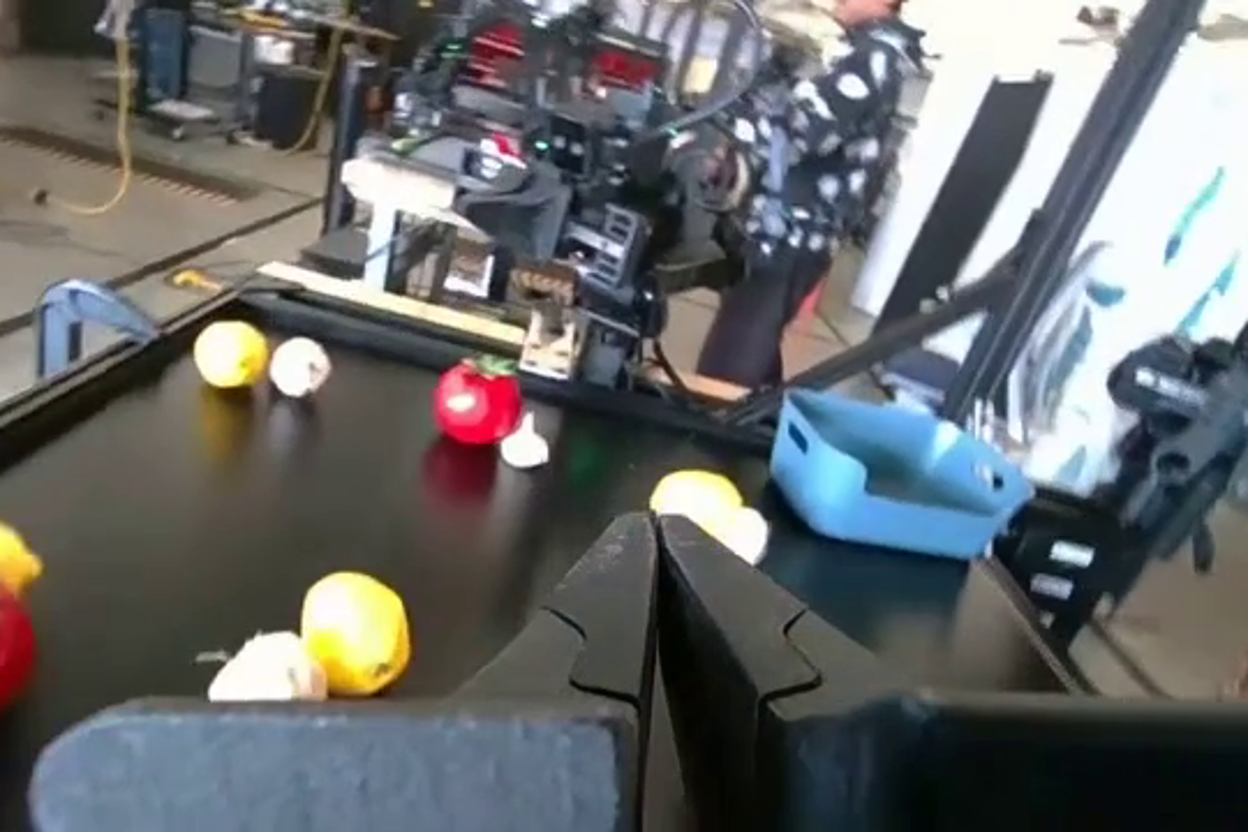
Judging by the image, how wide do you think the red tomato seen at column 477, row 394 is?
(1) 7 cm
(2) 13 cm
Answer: 1
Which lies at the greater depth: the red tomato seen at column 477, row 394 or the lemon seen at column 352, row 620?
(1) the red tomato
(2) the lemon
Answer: 1
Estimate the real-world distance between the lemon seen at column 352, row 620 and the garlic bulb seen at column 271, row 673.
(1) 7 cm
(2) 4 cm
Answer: 2
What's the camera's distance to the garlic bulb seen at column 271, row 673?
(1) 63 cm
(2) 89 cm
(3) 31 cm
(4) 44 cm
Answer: 3
